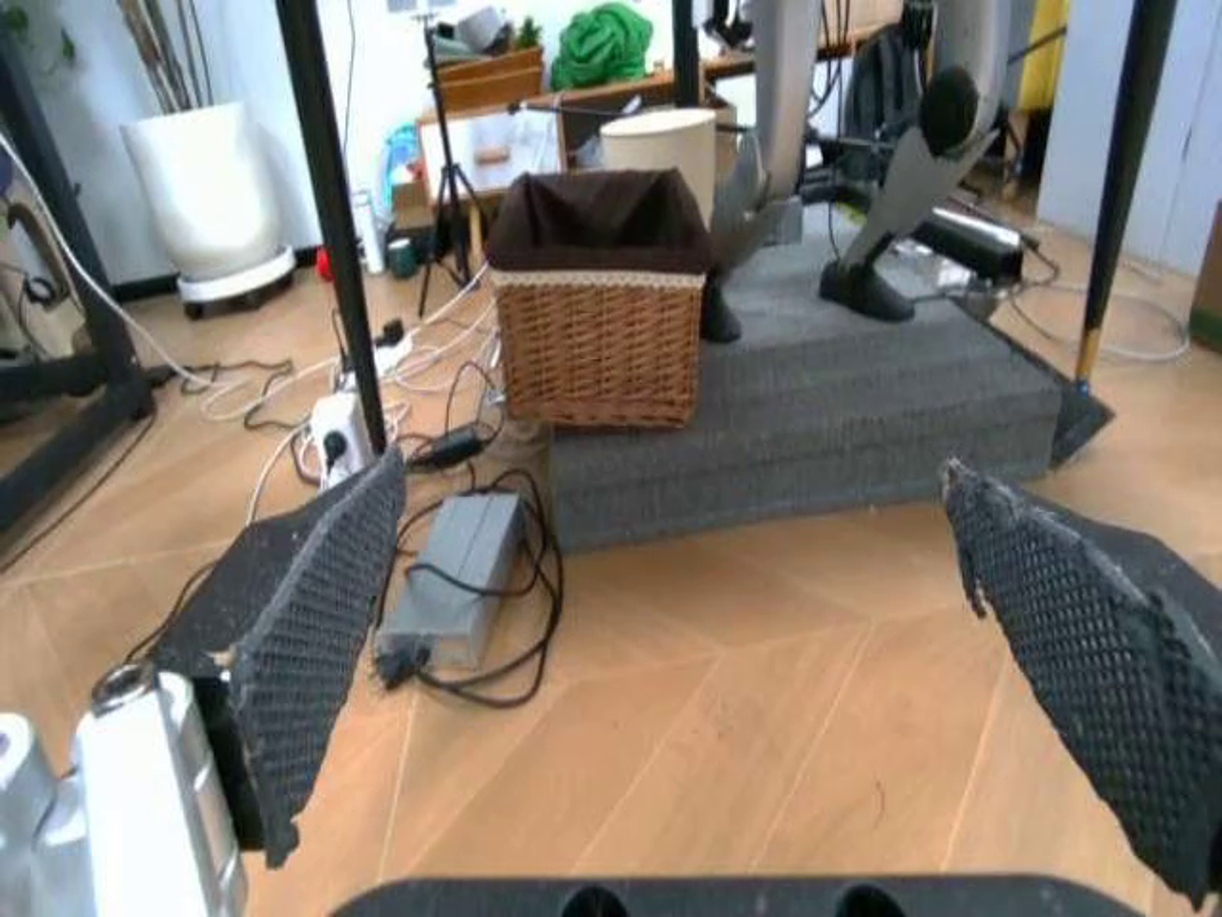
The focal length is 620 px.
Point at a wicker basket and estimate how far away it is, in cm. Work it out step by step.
Location: (600, 344)
Endpoints: (504, 346), (695, 351)
Span in the image = √((695 - 504)² + (351 - 346)²) = 191 px
Physical span ≈ 27.9 cm
Depth = focal length × physical span / span in the image = 620 × 27.9 / 191 = 90.6 cm
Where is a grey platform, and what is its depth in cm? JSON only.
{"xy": [833, 409], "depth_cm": 93.3}
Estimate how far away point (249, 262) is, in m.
2.12
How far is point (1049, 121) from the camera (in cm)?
188.9
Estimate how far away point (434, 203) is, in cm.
218.5
